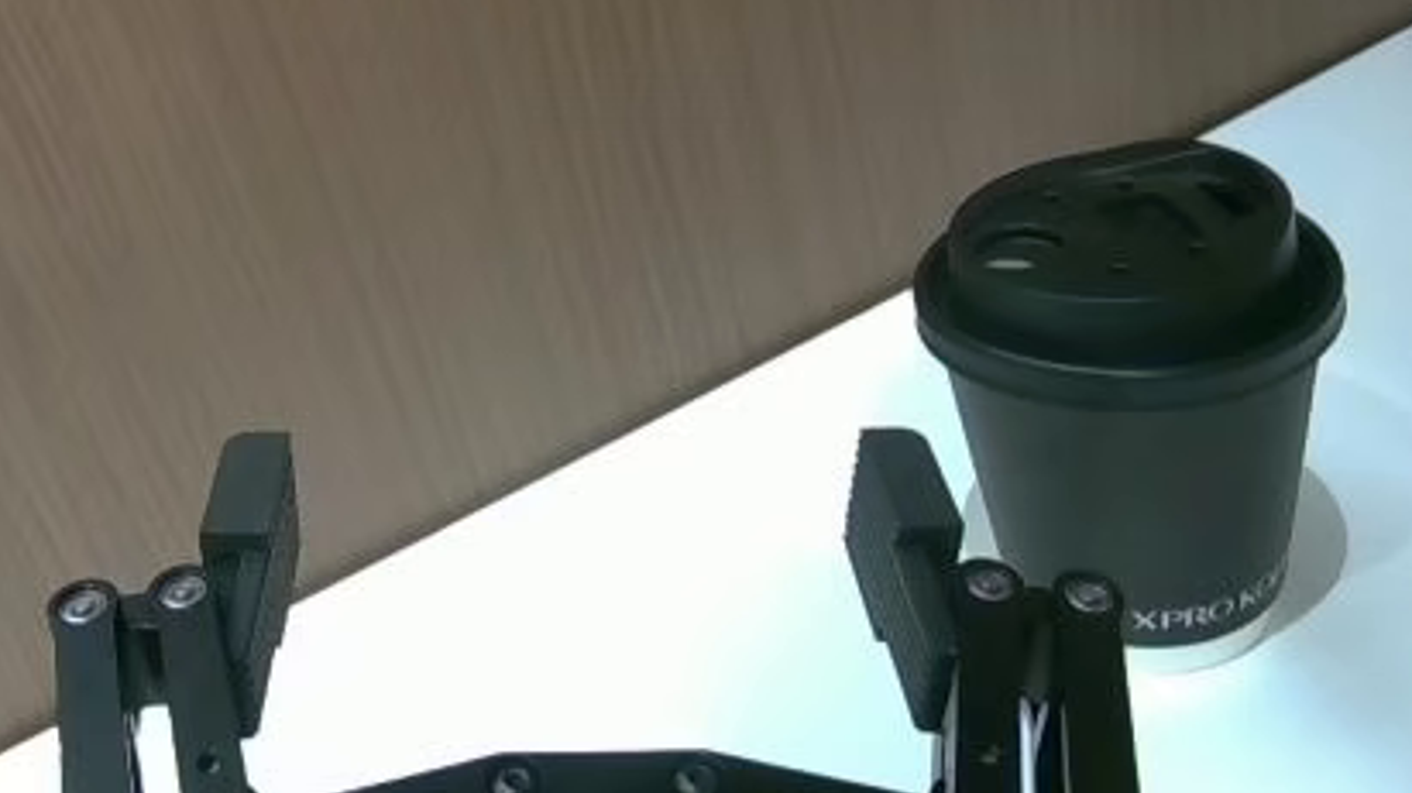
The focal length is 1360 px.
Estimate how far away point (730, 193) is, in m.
0.455
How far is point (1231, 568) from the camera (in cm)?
29.9
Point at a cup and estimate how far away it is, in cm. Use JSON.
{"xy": [1128, 303], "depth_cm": 27.1}
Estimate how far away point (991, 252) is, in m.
0.299
